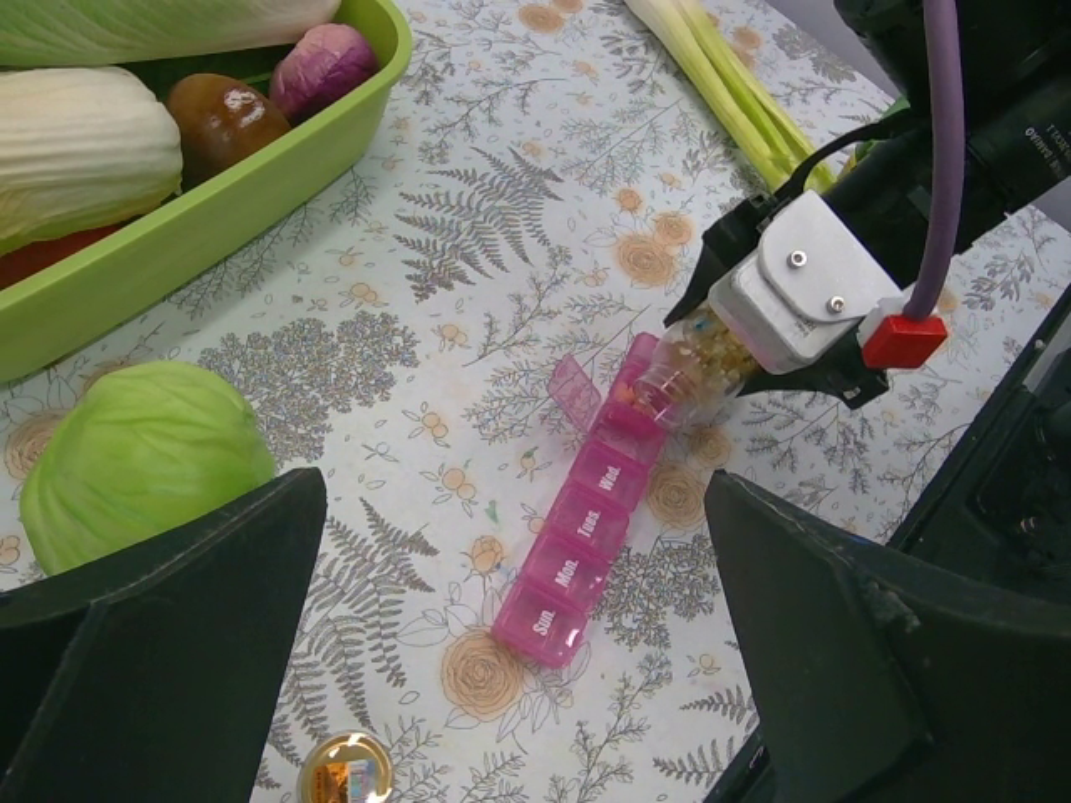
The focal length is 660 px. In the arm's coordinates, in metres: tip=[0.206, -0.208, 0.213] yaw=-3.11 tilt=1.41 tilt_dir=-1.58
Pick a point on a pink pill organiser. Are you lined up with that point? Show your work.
Pink pill organiser: pixel (548, 606)
Spot straight below the gripper: (429, 645)
Offset right in the picture ≈ 0.053 m
Offset up in the picture ≈ 0.016 m
Picture right, in the arm's axes = (cos(yaw), sin(yaw)) = (cos(-3.11), sin(-3.11)) = (-1.000, -0.032)
Picture up, in the arm's axes = (-sin(yaw), cos(yaw)) = (0.032, -1.000)
Move = offset right × picture right + offset up × picture up = 0.053 × (-1.000, -0.032) + 0.016 × (0.032, -1.000) = (-0.052, -0.018) m
New position = tip + move = (0.206, -0.208) + (-0.052, -0.018) = (0.154, -0.226) m
Length of the move = √((-0.052)² + (-0.018)²) = 0.055 m
Lined up (within 0.02 m)? 0.055 ≥ 0.02, so no
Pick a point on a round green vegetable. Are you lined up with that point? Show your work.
Round green vegetable: pixel (161, 444)
Spot straight below the gripper: (429, 645)
Offset right in the picture ≈ -0.111 m
Offset up in the picture ≈ 0.048 m
Picture right, in the arm's axes = (cos(yaw), sin(yaw)) = (cos(-3.11), sin(-3.11)) = (-1.000, -0.032)
Picture up, in the arm's axes = (-sin(yaw), cos(yaw)) = (0.032, -1.000)
Move = offset right × picture right + offset up × picture up = -0.111 × (-1.000, -0.032) + 0.048 × (0.032, -1.000) = (0.113, -0.044) m
New position = tip + move = (0.206, -0.208) + (0.113, -0.044) = (0.319, -0.252) m
Length of the move = √(0.113² + (-0.044)²) = 0.121 m
Lined up (within 0.02 m)? 0.121 ≥ 0.02, so no
